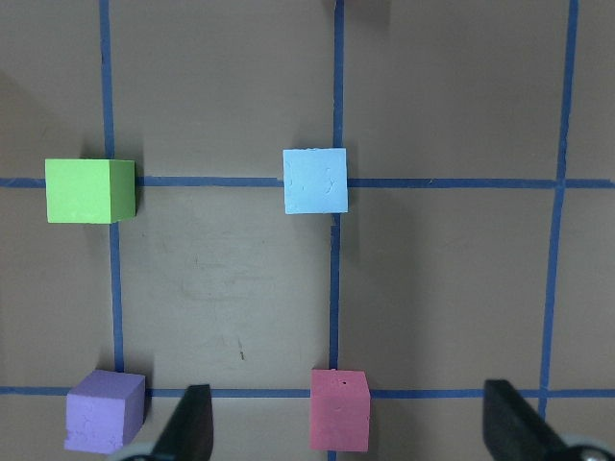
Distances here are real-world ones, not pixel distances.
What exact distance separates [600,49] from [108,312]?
59.4 centimetres

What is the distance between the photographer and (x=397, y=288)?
49.1cm

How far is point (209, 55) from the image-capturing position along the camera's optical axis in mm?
459

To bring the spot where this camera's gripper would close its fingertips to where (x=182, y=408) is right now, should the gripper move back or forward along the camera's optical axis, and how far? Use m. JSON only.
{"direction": "back", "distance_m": 0.032}

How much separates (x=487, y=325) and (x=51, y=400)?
500 mm

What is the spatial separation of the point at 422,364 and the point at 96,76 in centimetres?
46.8

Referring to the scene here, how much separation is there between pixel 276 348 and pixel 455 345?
0.660ft

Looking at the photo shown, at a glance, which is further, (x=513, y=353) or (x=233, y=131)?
(x=513, y=353)

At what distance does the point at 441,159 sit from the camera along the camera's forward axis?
0.473 m

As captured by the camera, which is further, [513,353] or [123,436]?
[513,353]

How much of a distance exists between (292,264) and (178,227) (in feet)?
0.426

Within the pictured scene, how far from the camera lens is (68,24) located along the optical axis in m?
0.453

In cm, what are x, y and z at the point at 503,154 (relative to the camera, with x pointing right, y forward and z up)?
(20.5, 47.3, 8.3)

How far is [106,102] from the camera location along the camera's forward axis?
463 mm

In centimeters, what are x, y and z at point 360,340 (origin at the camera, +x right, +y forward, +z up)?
(5.7, 49.8, -12.1)

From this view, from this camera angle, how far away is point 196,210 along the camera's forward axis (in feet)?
1.570

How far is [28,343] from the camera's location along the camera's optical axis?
496mm

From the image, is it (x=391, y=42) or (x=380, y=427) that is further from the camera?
(x=380, y=427)

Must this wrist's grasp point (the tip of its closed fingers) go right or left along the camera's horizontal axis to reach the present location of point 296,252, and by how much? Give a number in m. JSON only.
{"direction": "left", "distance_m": 0.027}

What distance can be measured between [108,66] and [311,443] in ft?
1.433

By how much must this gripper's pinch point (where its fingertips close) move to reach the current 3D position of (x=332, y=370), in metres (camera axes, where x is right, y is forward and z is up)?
(0.013, 0.339, -0.097)

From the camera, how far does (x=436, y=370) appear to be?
1.650 ft

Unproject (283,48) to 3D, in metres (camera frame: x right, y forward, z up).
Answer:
(-0.027, 0.458, 0.189)

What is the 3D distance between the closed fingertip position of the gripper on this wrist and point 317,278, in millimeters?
329

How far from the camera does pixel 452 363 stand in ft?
1.647
